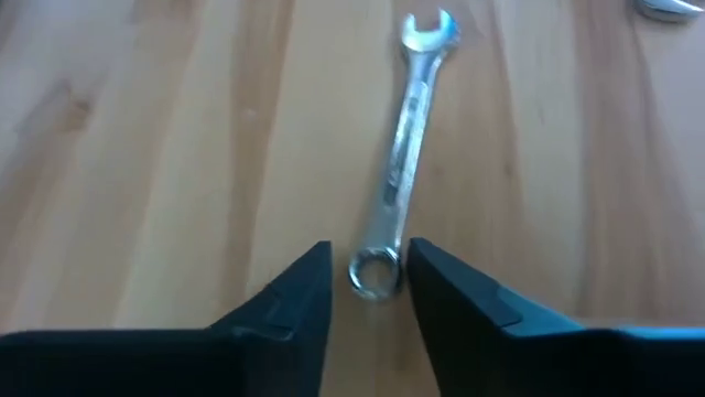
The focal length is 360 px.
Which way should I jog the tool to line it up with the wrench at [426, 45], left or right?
right
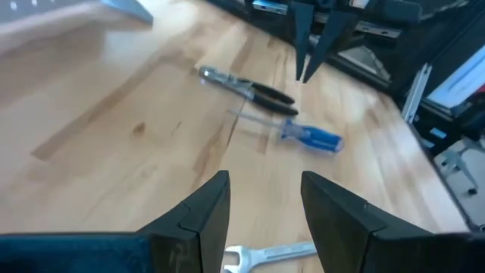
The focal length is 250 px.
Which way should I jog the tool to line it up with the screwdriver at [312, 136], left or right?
right
